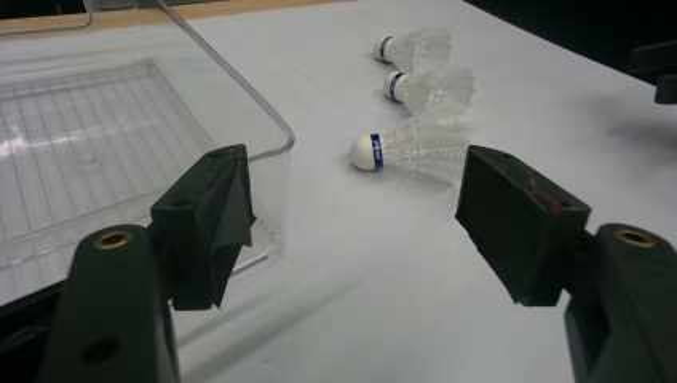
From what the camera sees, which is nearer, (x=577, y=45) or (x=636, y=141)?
(x=636, y=141)

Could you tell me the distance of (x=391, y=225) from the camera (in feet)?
0.744

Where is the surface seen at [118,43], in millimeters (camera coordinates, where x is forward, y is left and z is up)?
(344, 220, 148)

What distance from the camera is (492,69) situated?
0.423 metres

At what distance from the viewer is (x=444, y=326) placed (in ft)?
0.598

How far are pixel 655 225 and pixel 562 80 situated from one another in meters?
0.232

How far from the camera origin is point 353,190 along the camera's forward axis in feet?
0.800

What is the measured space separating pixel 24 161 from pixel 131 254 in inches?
8.86

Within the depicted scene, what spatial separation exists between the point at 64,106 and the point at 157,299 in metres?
0.287

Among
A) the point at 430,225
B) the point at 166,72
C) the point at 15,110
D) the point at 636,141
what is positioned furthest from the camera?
the point at 636,141

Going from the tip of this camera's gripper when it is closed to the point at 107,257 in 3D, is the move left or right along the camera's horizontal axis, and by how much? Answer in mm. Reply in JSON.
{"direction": "left", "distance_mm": 49}

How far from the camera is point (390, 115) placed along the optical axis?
319 mm

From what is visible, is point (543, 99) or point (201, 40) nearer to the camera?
point (201, 40)

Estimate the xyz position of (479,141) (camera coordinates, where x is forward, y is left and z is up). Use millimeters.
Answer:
(310, -126, 45)

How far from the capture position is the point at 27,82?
0.915ft

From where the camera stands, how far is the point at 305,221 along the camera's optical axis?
0.721 feet

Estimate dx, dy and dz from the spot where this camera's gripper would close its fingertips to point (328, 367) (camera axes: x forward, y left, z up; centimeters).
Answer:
(5.2, 1.0, -8.6)

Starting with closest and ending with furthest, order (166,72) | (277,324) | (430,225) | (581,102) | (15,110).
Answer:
(277,324) → (430,225) → (15,110) → (166,72) → (581,102)

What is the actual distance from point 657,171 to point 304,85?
13.14 inches

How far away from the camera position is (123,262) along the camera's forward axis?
0.065 m

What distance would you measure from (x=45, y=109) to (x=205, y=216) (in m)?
0.272

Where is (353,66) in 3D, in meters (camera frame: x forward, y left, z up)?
(0.379, -0.016, 0.137)

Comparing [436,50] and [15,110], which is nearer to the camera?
[15,110]

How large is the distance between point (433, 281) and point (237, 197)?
0.142 metres

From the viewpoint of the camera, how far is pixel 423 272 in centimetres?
20.4

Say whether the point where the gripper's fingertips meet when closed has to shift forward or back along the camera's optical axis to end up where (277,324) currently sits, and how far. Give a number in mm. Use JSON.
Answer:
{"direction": "forward", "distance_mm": 63}

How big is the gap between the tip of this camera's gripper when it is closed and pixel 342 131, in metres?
0.190
